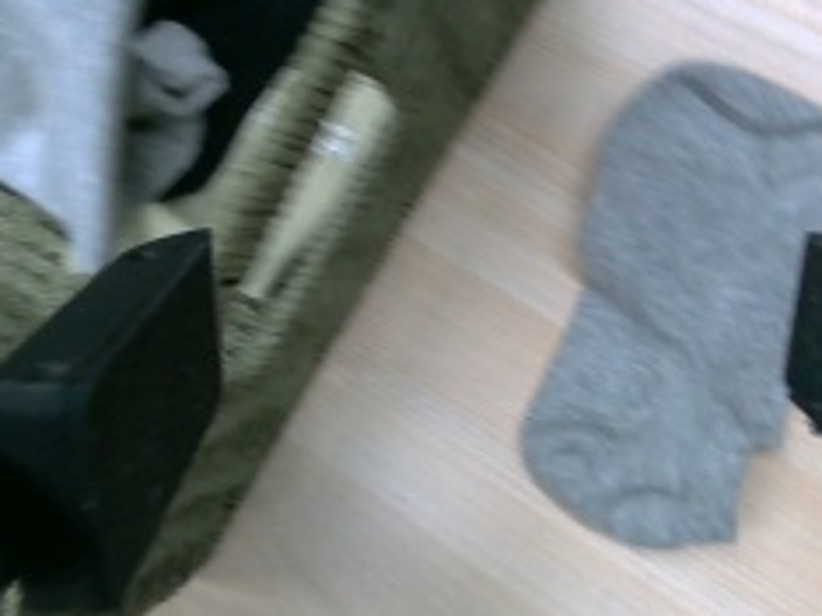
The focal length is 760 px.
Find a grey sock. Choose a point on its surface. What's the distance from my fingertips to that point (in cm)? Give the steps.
Where the fingertips would meet: pixel (496, 271), depth ≈ 11.2 cm
Grey sock: pixel (662, 400), depth ≈ 23.5 cm
Ahead = object depth - fingertip depth = 23.5 - 11.2 = 12.3 cm
Right of the fingertips ≈ 6.2 cm
Down from the fingertips ≈ 4.7 cm
Distance = √(ahead² + right² + down²) = √(12.3² + 6.2² + 4.7²) = 14.6 cm
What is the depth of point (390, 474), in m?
0.255
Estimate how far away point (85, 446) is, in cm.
6.2
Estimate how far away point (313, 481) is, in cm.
26.0
